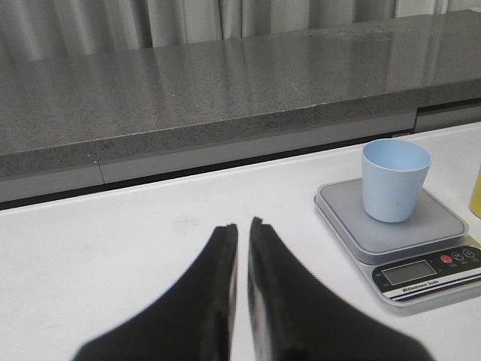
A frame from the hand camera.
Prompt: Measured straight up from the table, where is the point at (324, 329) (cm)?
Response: 28.5 centimeters.

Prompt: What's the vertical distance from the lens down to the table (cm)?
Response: 34.0 centimeters.

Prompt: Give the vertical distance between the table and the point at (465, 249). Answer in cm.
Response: 1.9 centimeters.

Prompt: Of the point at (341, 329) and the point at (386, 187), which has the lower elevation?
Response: The point at (386, 187).

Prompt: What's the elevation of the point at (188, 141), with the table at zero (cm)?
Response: 6.5 centimeters.

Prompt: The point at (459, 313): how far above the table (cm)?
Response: 0.0 centimeters.

